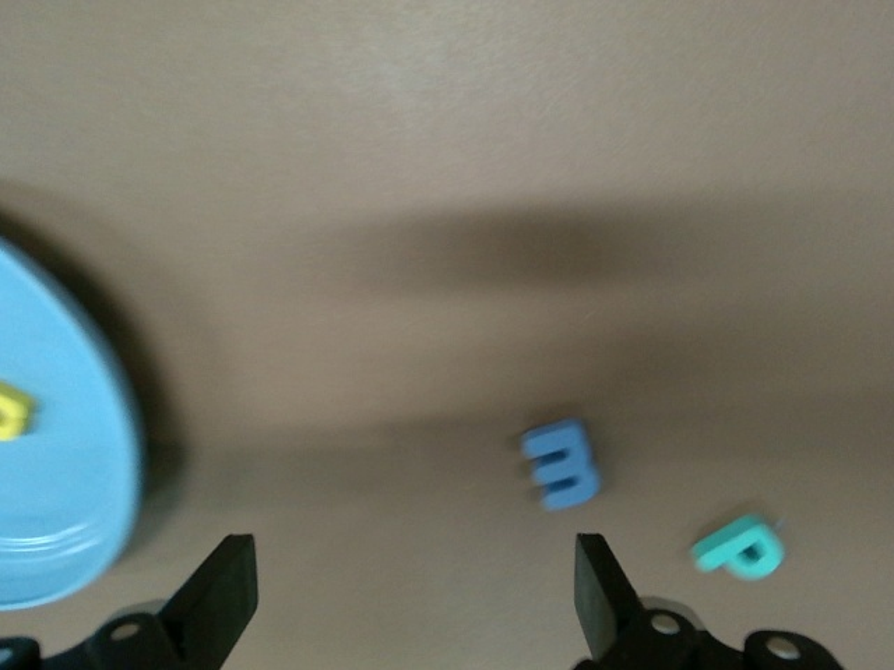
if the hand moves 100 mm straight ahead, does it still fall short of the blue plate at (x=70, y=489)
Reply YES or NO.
NO

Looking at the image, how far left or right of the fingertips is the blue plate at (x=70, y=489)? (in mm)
165 to the left

